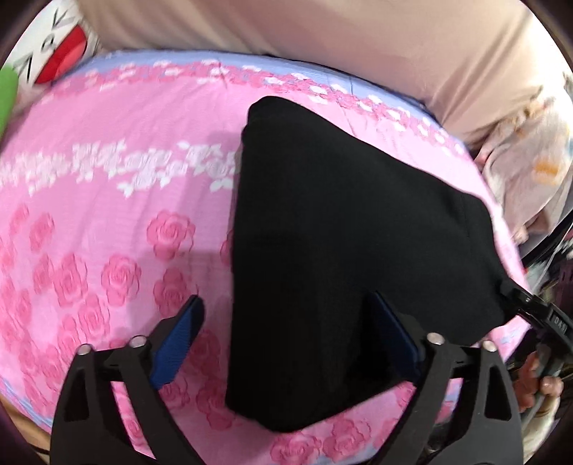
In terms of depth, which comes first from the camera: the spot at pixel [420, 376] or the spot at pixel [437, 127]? Should be the spot at pixel [420, 376].
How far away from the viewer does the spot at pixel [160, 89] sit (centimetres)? I'd say 23.8 cm.
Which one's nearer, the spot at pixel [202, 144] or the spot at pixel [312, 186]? The spot at pixel [312, 186] is the nearer one.
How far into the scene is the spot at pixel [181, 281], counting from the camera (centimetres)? The depth is 12.7 cm.
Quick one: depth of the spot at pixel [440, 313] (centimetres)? Somewhere near 11.7 cm.
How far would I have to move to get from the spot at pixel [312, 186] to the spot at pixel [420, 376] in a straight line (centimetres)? I get 11.2 cm.
